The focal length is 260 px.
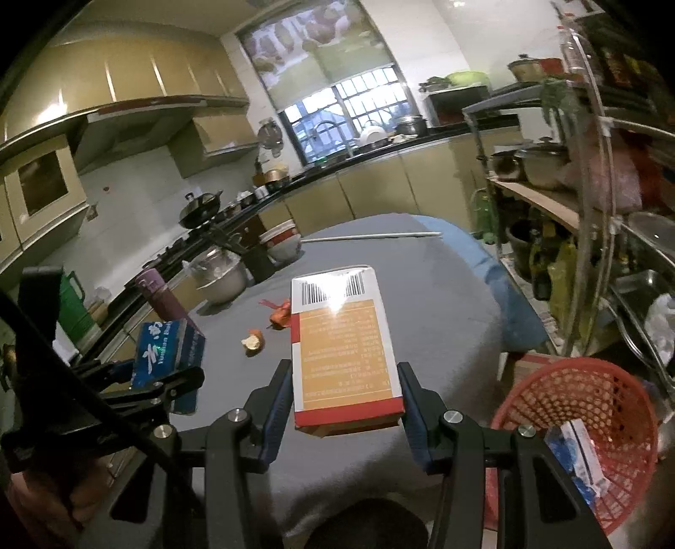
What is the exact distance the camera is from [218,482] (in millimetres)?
48

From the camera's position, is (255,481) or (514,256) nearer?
(255,481)

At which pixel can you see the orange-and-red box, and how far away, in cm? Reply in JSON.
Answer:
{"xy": [344, 338], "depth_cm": 11.1}

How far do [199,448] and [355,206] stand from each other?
1735 millimetres

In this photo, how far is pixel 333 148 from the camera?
2.128 m

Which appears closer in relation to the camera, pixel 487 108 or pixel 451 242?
pixel 451 242

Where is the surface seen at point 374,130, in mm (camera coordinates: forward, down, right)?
(1451, -1109, 219)

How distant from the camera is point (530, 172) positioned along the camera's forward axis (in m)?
0.570

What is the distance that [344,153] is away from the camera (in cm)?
188.2

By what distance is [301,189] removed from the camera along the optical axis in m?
1.675

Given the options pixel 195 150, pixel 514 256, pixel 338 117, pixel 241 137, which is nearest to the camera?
pixel 514 256

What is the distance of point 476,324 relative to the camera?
28.7 cm

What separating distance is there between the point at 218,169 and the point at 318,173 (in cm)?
105.3

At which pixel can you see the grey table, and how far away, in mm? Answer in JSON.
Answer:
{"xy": [422, 296], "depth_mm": 384}

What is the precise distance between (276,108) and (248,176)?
28.29 inches

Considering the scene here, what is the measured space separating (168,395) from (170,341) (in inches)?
1.87

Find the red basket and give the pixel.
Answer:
(591, 406)

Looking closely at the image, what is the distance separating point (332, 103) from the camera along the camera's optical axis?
187.6cm

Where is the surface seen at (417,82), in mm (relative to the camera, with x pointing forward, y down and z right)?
(1475, -1716, 608)

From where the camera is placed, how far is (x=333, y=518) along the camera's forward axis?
21.0 centimetres
